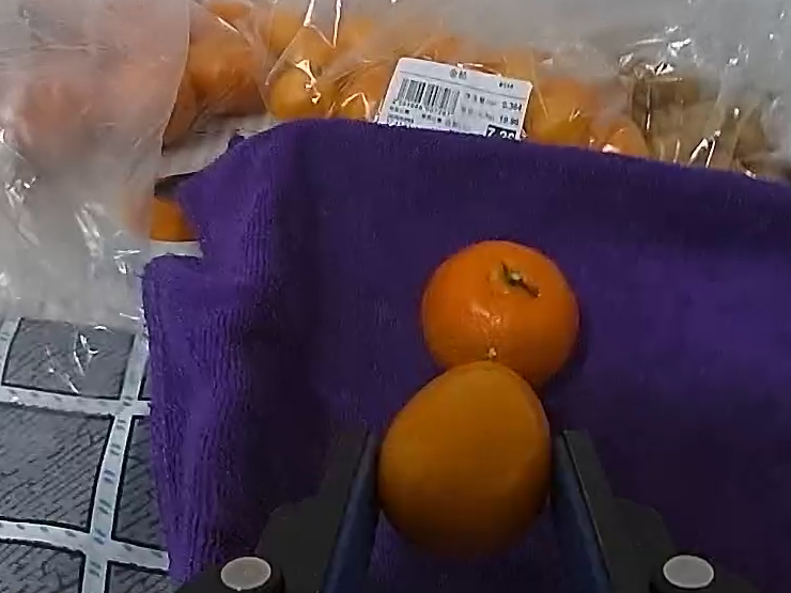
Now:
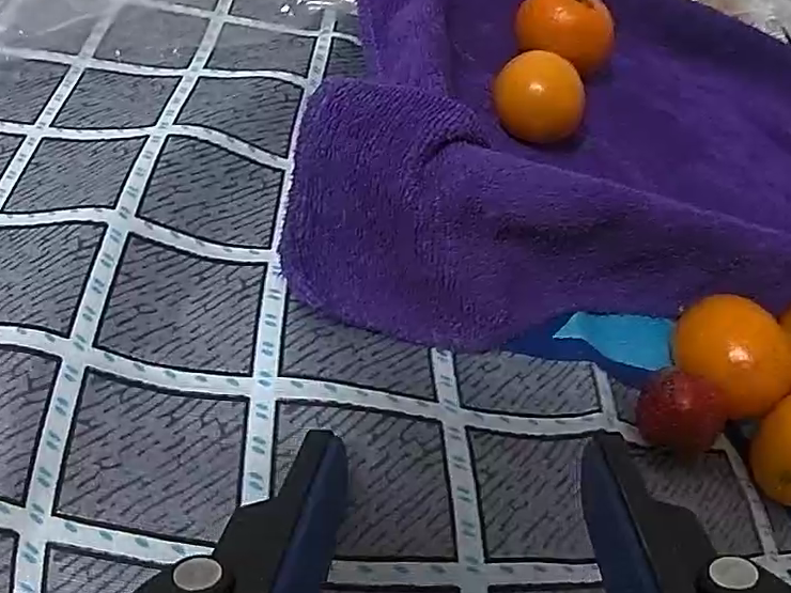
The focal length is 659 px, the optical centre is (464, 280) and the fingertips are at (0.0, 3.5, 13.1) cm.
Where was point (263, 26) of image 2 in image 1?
[46, 401]
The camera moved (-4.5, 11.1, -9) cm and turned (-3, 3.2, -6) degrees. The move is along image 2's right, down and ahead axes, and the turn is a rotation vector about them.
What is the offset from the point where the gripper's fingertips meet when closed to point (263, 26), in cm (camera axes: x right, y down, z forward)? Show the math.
In image 1: (46, 401)
Lens distortion: too large to triangulate
Estimated depth ≈ 23.3 cm
Right of the camera ≈ -7.8 cm
Down from the camera ≈ -9.8 cm
Offset = (right, down, depth) − fingertips = (-7.8, -9.8, 23.3) − (0.0, 3.5, 13.1) = (-7.8, -13.3, 10.2) cm
If I closed now, would that point be between the fingertips? no
